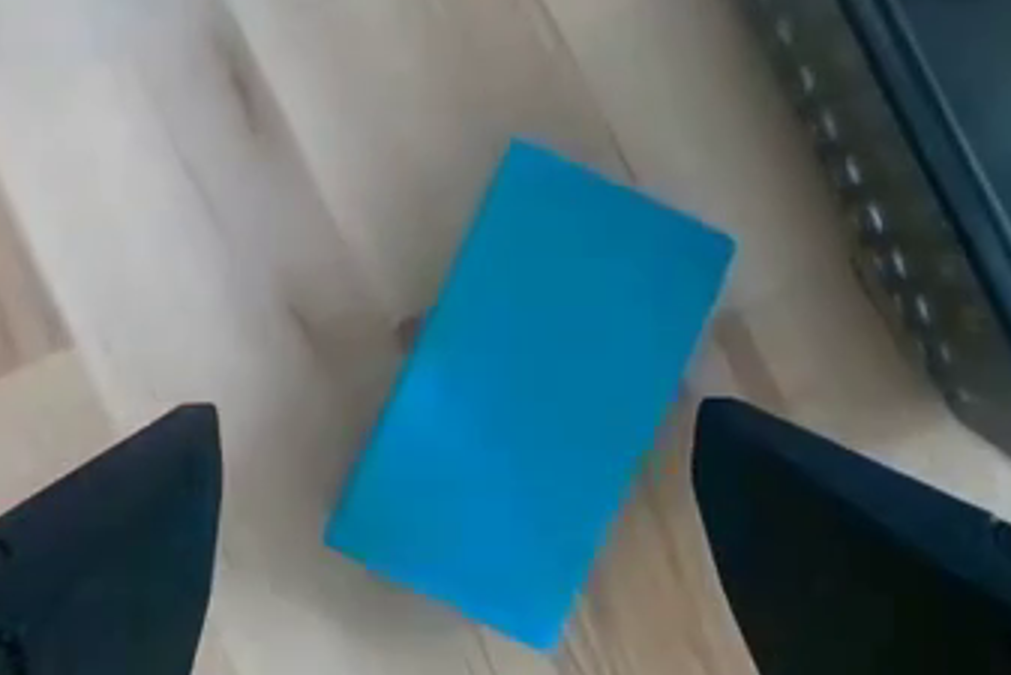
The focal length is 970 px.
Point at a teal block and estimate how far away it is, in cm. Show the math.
Position in the image: (532, 391)
Edge pixels: (434, 599), (630, 191)
Span in pixels = √((630 − 434)² + (599 − 191)²) = 453 px
True span ≈ 6.2 cm
Depth = focal length × true span / span in pixels = 970 × 6.2 / 453 = 13.3 cm
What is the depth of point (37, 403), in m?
0.150
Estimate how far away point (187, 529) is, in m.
0.090
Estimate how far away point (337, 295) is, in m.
0.150
